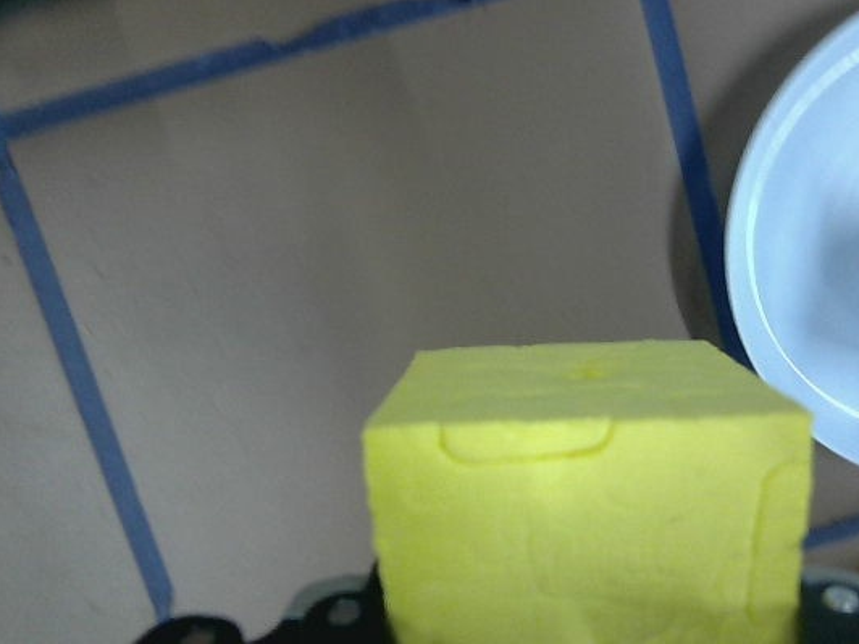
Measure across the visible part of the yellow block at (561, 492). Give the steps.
True size ~ 6.1 cm
Endpoints: (367, 492), (811, 492)
Size in pixels = 811 - 367 = 444 px
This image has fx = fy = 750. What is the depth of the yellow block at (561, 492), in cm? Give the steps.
Distance = focal length * true size / size in pixels = 750 * 6.1 / 444 = 10.3 cm
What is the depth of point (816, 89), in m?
0.269
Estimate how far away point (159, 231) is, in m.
0.279
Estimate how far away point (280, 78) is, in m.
0.271
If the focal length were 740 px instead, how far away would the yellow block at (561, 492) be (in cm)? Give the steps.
Distance = focal length * true size / size in pixels = 740 * 6.1 / 444 = 10.2 cm
